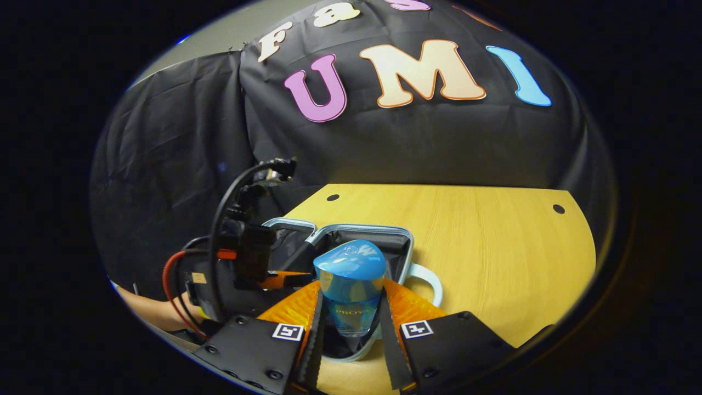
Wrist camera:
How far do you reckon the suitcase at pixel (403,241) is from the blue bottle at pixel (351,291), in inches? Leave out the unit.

10.3

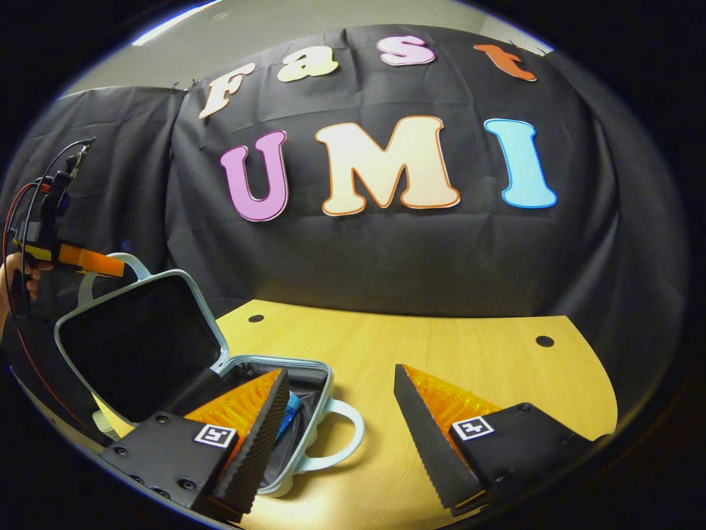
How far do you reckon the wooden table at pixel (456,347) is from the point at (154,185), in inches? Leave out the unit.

50.9

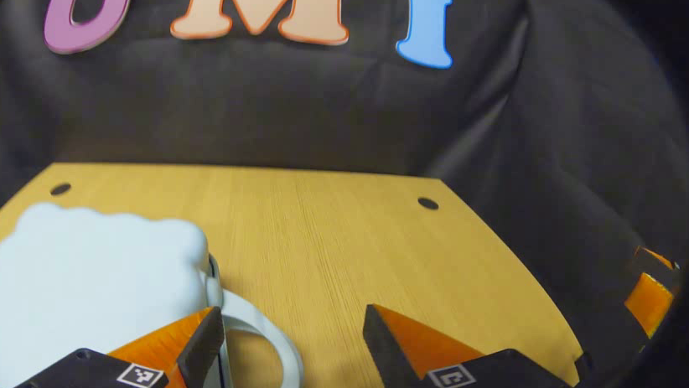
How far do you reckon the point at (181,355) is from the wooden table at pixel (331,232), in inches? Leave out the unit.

15.6

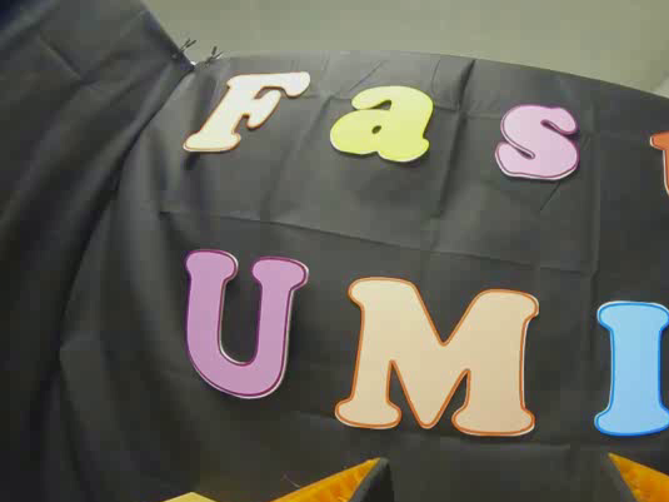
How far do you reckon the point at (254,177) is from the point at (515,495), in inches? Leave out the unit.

23.4

